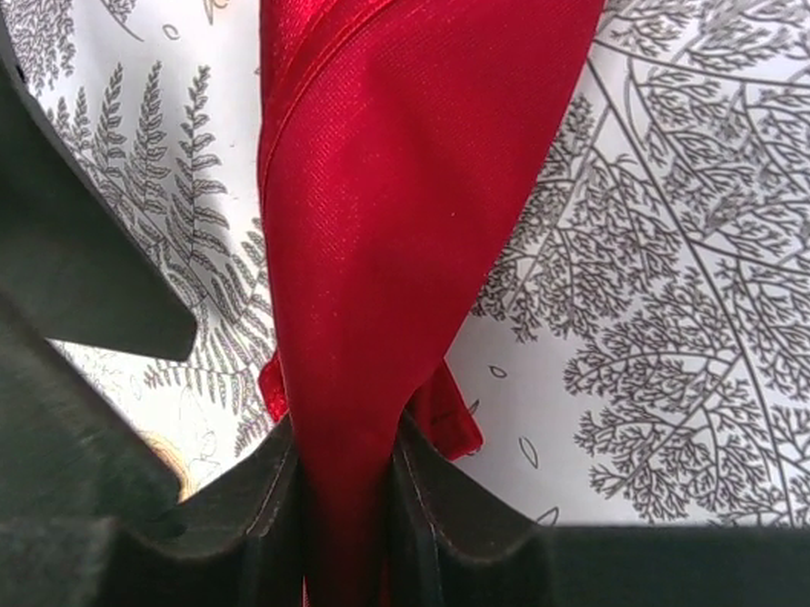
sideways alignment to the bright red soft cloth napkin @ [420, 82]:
Right by 1.2 centimeters
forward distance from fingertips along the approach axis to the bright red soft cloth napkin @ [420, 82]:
1.2 centimeters
